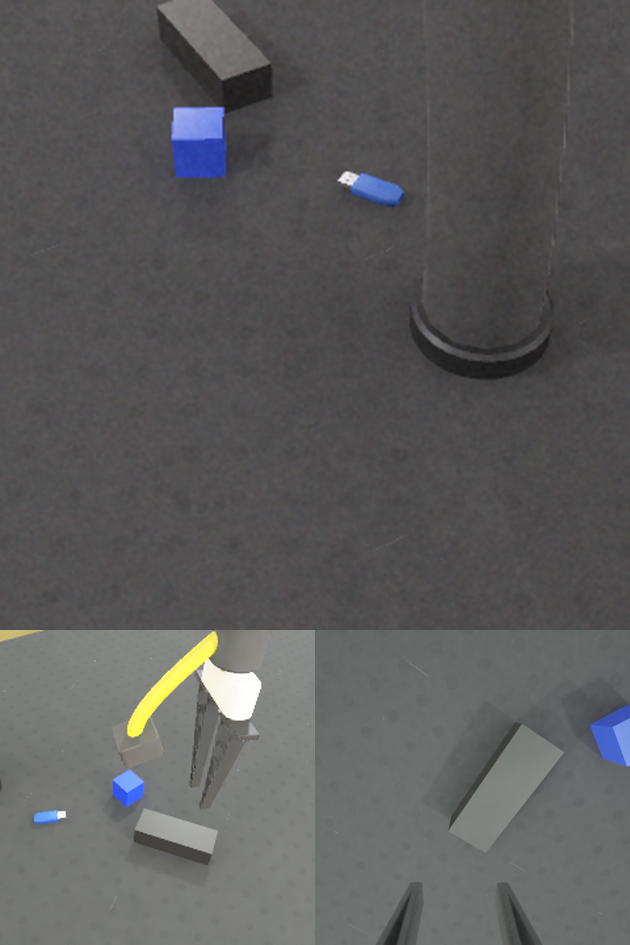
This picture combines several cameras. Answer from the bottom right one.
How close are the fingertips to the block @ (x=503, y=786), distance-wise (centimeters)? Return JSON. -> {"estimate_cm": 11.6}
